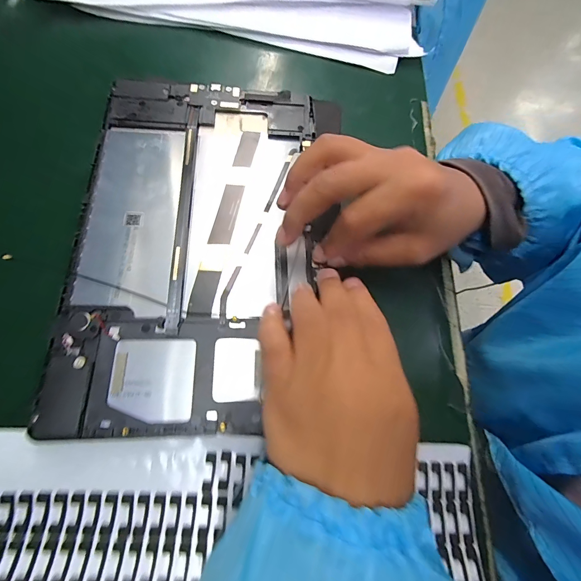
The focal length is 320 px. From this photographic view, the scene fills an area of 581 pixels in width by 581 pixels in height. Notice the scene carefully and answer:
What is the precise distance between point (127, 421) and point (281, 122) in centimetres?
21.6

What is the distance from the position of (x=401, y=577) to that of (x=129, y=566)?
0.13 m

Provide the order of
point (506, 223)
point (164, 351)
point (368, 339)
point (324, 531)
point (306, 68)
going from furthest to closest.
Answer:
point (306, 68) → point (506, 223) → point (164, 351) → point (368, 339) → point (324, 531)

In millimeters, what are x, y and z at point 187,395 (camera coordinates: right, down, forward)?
(-54, 55, 167)

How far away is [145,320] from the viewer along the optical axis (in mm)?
177

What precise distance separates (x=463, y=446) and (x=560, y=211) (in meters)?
0.16

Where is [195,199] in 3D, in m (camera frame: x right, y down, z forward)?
(-0.062, -0.059, 0.209)

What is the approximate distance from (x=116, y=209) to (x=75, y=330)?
0.257 feet

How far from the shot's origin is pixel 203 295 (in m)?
0.19

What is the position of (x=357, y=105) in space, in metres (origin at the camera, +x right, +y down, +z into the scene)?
(0.061, -0.170, 0.294)

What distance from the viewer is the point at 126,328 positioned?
0.17 m

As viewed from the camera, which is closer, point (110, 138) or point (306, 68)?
point (110, 138)

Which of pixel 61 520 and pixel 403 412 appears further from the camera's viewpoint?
pixel 61 520

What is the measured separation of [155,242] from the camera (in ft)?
0.64

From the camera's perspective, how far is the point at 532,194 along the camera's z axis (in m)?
0.20

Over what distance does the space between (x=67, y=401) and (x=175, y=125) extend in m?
0.18

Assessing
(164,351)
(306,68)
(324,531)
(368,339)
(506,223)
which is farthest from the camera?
(306,68)

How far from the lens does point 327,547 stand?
0.367 feet

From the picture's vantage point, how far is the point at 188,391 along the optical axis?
168 millimetres

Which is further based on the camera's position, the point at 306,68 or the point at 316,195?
the point at 306,68

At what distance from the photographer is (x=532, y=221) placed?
208mm

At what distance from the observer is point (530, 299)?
19.7 cm

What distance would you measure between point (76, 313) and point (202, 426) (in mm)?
91
